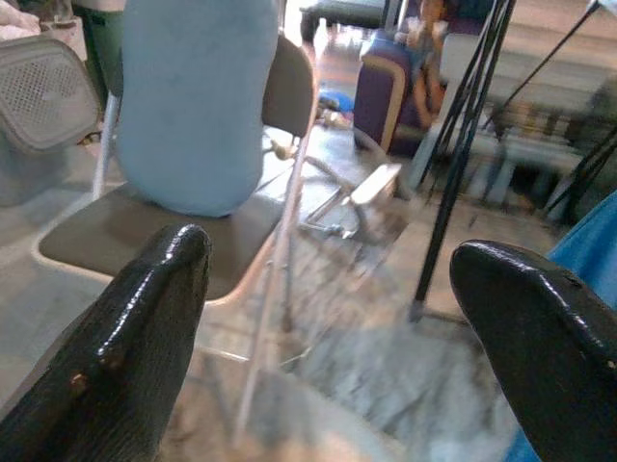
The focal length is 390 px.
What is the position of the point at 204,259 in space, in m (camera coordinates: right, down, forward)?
(-0.025, 0.007, 0.093)

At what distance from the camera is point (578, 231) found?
0.37 meters

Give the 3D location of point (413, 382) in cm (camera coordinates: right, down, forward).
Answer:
(24.1, 36.6, 93.8)

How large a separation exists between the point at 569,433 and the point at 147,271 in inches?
3.07

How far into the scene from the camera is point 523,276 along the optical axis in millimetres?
77

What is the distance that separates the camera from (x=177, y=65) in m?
0.66

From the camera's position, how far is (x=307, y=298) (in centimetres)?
110.3

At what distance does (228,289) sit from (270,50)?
0.40 metres

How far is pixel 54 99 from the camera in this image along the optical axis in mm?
1142

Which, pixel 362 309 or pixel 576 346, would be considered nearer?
pixel 576 346

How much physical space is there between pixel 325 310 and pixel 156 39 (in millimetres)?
748

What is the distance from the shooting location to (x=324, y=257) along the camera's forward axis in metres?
1.25

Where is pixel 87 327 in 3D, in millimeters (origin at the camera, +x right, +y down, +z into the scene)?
(-35, 15, 60)

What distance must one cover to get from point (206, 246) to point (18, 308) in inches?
42.85

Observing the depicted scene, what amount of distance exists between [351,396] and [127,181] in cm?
65.6

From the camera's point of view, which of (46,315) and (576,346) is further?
(46,315)

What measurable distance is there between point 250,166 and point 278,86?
5.95 inches

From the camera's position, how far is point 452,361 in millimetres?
1004

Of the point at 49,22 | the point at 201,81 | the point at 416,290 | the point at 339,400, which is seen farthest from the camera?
the point at 49,22

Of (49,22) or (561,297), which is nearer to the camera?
(561,297)

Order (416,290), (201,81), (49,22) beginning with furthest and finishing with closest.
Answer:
(49,22)
(416,290)
(201,81)

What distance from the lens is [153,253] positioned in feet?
0.26

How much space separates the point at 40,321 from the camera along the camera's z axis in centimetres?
91.2
